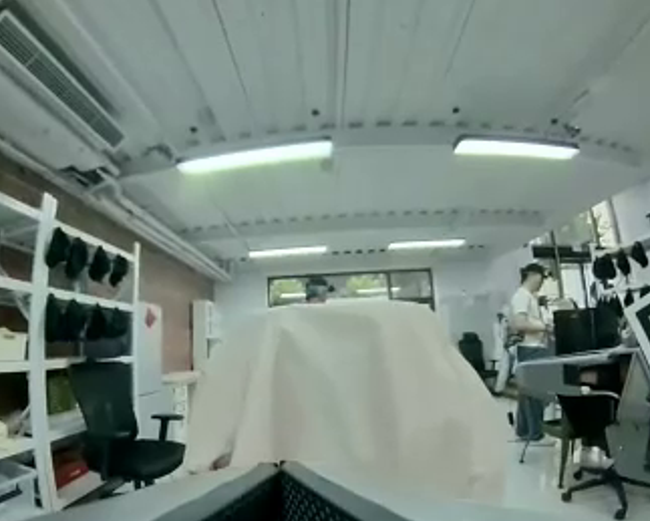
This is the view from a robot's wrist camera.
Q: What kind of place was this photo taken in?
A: It was taken indoors, in a bright workshop or office-like room with a white ceiling and strip lights.
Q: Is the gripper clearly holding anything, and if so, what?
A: No, it isn't clearly holding anything.
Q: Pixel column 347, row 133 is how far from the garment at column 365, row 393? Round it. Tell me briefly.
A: Approximately 9ft.
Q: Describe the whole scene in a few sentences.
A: A large piece of pale fabric is spread up in the middle of a bright room, with the top of someone's dark-haired or capped head showing above it. White shelves with dark items hanging from them and a black office chair are on the left. On the right, a person in a white top and blue trousers stands near desks and another black chair.
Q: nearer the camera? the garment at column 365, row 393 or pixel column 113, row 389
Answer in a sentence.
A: The garment at column 365, row 393 is nearer.
